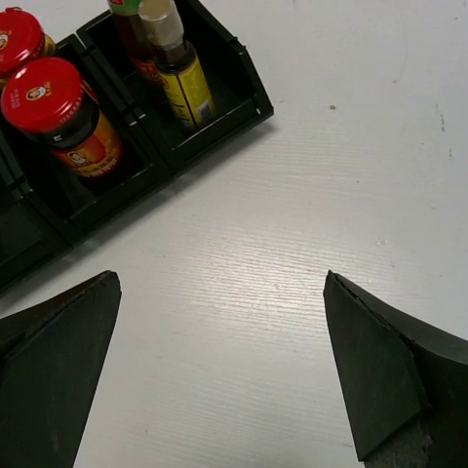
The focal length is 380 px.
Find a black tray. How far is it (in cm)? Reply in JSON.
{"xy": [242, 101], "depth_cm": 37.6}
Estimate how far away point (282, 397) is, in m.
0.328
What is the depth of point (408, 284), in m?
0.342
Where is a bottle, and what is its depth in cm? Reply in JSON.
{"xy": [176, 62], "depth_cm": 31.8}
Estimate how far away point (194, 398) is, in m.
0.337
